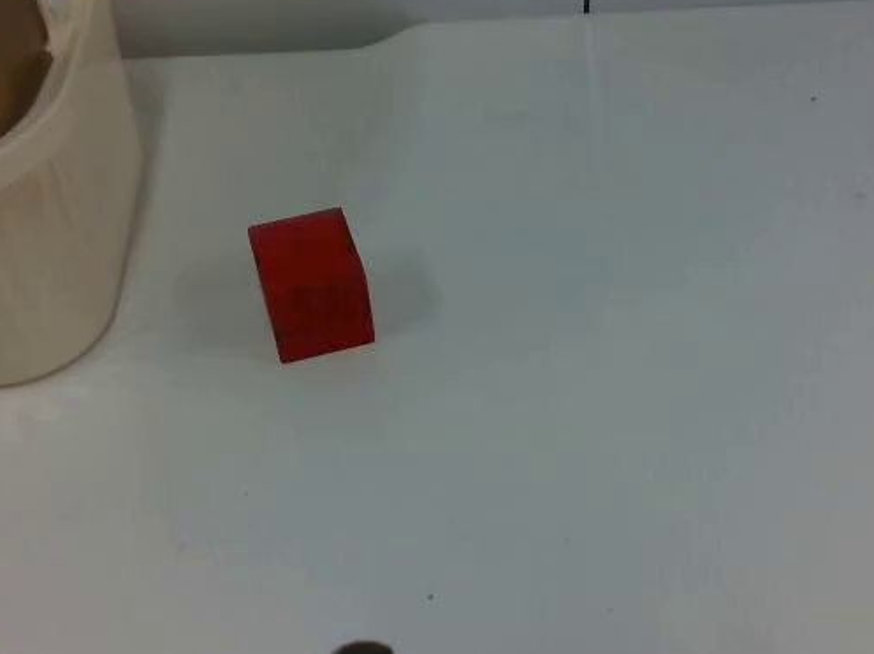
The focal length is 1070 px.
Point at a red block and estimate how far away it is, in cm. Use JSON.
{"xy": [310, 266], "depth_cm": 49.6}
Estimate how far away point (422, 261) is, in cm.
57.3
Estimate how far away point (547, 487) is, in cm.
46.7
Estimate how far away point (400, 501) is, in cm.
46.6
